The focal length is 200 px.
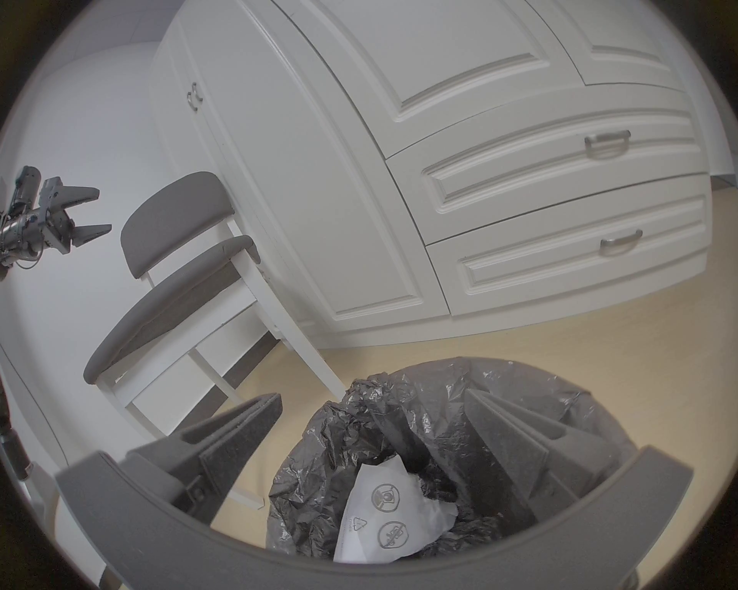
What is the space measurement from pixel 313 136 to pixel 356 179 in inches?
5.41

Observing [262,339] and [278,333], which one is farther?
[262,339]

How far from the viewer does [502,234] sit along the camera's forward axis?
0.316m

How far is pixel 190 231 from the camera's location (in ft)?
1.459

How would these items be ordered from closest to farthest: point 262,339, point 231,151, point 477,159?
1. point 477,159
2. point 231,151
3. point 262,339

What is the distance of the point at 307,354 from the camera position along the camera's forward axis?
11.99 inches

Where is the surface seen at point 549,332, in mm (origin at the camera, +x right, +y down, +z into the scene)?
(403, 83, 345)

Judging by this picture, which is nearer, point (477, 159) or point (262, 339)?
point (477, 159)

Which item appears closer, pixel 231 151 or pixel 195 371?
pixel 231 151

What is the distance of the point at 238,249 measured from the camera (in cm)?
23.4

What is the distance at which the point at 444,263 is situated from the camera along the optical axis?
0.395m

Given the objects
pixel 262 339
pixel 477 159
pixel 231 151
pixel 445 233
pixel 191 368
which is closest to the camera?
pixel 477 159

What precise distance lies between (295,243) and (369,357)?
407mm

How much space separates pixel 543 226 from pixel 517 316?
214 millimetres

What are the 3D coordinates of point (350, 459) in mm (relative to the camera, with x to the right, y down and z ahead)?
(-15, 139, 138)

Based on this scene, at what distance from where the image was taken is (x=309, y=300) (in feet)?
2.077

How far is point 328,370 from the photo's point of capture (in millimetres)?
324

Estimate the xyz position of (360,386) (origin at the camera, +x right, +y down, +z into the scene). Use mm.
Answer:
(-7, 80, 167)

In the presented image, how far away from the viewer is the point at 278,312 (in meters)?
0.276

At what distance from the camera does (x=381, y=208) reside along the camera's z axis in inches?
15.08

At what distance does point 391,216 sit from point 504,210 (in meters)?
0.213

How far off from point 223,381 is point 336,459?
2.376 feet

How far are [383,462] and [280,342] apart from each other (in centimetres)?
107.1
